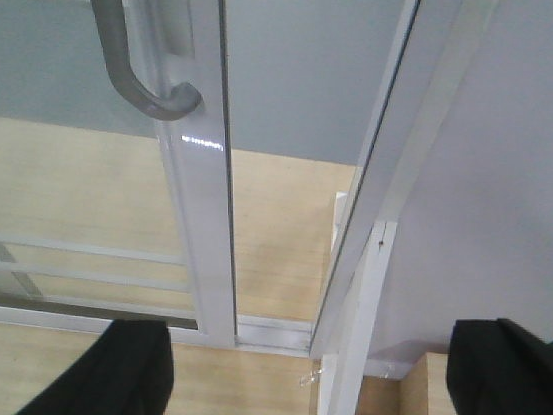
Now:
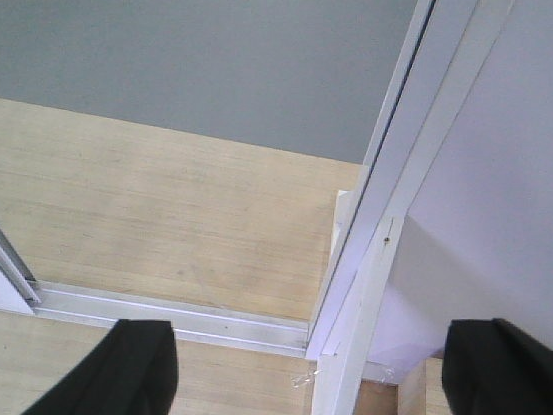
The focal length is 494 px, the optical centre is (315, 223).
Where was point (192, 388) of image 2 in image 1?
[198, 391]
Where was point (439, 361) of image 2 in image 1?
[440, 357]
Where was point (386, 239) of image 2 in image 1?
[380, 242]
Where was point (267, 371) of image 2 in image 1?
[272, 372]
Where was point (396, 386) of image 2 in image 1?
[399, 381]
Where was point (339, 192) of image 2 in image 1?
[337, 194]
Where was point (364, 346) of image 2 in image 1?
[364, 343]
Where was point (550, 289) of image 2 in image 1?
[542, 281]
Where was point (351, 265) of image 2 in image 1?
[349, 266]
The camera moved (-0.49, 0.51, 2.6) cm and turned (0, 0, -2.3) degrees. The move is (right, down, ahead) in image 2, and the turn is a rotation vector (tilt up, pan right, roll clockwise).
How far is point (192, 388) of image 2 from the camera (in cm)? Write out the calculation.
In image 1: (198, 391)
Lens distortion: small
Corrected for the turn = (198, 391) rotated by (0, 0, 2.3) degrees = (191, 386)
Disparity in y = 386 - 388 = -2 px, too small to triangulate
Estimated depth ~ 102.6 cm
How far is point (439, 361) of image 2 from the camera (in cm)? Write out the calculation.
In image 1: (440, 357)
Lens distortion: small
Corrected for the turn = (440, 357) rotated by (0, 0, 2.3) degrees = (435, 362)
Disparity in x = 435 - 439 = -4 px, too small to triangulate
Estimated depth ~ 92.0 cm
